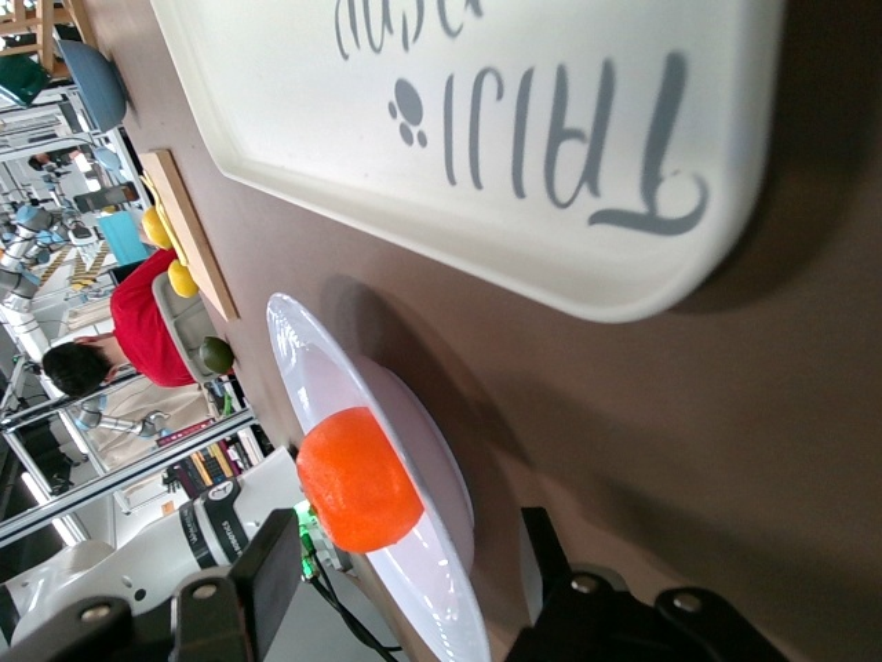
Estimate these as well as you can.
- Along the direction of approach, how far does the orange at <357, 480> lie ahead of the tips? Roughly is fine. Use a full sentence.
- Along where the gripper points, the separation between its tips and the orange at <357, 480> is 0.07 m.
